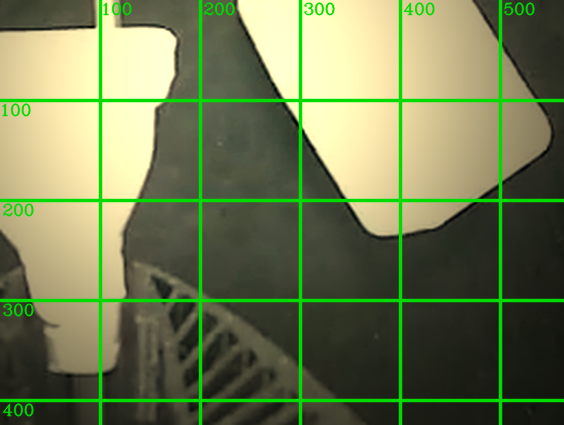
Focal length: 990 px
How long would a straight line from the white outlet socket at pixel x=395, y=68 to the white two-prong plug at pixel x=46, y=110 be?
7.2 cm.
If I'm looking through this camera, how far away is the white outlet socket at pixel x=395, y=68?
15.8 cm.
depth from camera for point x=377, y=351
17.8 cm.
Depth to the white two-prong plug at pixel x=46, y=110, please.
10.2 cm.
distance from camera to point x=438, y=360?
18.2 cm.
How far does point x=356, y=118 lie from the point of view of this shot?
15.8 cm.
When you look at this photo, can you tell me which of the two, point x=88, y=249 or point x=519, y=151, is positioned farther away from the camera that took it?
Point x=519, y=151.
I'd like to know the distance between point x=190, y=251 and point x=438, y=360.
5.0 cm.
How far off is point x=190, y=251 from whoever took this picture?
16.6 cm.
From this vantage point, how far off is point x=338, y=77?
15.7 cm.
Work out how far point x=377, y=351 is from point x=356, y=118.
4.4 cm.
